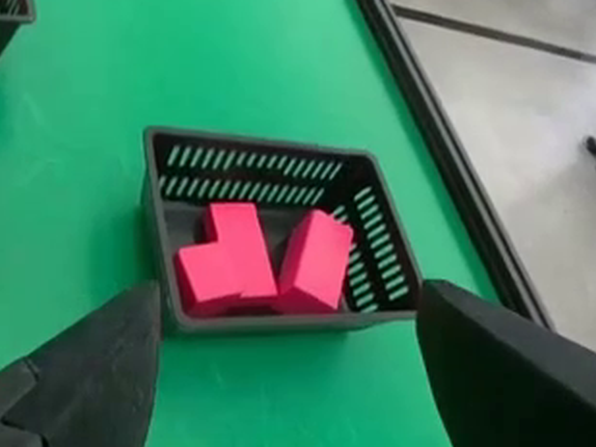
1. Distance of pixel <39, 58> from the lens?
35.9 cm.
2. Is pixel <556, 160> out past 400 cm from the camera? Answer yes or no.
No.
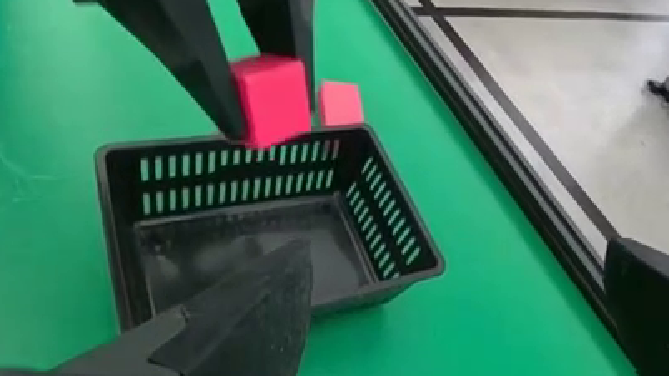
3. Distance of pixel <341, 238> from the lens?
33.6 cm.
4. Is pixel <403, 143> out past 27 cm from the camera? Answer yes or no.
Yes.
